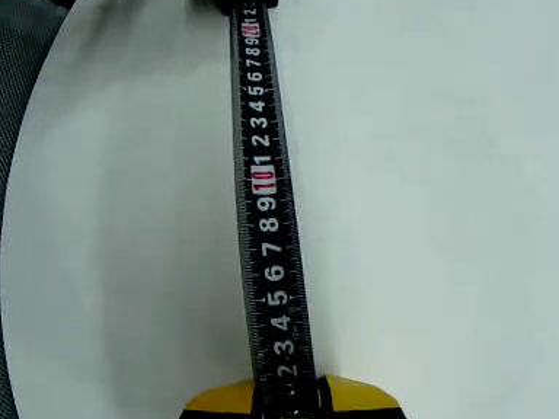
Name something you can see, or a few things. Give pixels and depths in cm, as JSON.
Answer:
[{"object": "blade", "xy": [264, 166], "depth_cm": 12.4}]

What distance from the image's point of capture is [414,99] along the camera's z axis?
0.148m

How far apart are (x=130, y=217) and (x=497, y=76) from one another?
9.26 inches

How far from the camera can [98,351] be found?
0.129 meters

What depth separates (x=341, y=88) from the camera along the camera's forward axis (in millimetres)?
153

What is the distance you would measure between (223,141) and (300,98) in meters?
0.046

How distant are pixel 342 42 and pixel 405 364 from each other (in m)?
0.176

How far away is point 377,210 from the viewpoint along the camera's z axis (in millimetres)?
135

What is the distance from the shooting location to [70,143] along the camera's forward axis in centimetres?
16.4

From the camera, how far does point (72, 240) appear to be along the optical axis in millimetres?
147

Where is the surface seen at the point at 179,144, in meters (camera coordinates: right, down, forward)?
(-0.052, -0.034, 0.153)

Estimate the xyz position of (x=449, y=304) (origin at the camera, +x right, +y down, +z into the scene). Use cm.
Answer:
(7.7, 4.3, 12.0)

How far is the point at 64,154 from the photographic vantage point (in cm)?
16.3

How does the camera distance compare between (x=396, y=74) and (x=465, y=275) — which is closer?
(x=465, y=275)

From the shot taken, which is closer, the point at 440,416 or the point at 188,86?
the point at 440,416

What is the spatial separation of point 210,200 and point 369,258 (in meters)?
0.078

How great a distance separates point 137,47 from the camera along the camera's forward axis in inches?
7.08
